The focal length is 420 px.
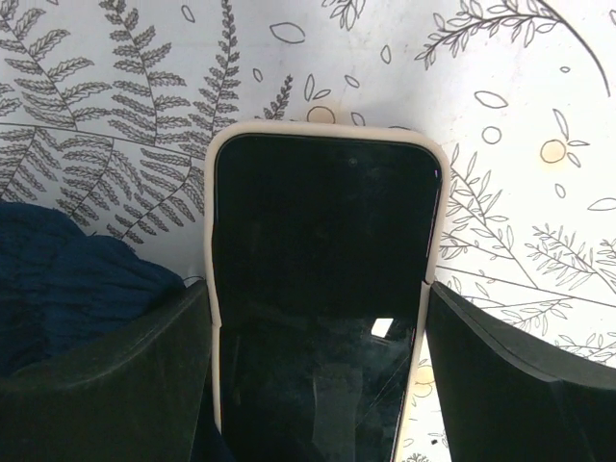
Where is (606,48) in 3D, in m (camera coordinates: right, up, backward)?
(0.093, 0.057, -0.123)

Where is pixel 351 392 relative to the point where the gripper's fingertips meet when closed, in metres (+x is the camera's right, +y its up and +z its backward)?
(0.011, -0.040, -0.004)

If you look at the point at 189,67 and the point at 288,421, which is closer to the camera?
the point at 189,67

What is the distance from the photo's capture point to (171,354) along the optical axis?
8.2cm

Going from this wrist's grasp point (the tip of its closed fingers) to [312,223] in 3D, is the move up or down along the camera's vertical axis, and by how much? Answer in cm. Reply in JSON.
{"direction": "up", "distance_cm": 2.3}

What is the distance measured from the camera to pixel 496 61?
0.412ft

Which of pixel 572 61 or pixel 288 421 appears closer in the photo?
pixel 572 61

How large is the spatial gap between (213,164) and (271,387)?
0.272 ft

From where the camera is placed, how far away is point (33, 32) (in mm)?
126

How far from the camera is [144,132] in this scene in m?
0.14

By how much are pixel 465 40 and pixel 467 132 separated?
1.09 inches

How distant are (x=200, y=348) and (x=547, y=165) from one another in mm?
124

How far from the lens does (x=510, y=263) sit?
149mm

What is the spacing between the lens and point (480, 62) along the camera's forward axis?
126 mm

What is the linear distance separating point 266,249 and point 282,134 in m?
0.04

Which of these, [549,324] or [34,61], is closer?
[34,61]

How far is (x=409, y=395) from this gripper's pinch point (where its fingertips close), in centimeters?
5.3

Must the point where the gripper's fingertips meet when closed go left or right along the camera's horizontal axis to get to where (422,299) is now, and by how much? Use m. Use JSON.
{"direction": "right", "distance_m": 0.034}

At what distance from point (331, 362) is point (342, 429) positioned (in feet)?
0.10

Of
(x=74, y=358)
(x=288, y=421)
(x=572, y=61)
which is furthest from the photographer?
(x=288, y=421)

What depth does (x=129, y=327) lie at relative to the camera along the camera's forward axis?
97 millimetres

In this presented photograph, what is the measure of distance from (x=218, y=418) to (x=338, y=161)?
8.1 cm

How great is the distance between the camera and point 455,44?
0.12 m

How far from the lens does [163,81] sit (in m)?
0.13

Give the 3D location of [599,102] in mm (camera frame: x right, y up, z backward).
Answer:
(95, 42, -129)

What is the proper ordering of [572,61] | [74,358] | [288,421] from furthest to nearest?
[288,421]
[572,61]
[74,358]

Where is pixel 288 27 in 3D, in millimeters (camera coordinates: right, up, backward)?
(-6, 60, -124)
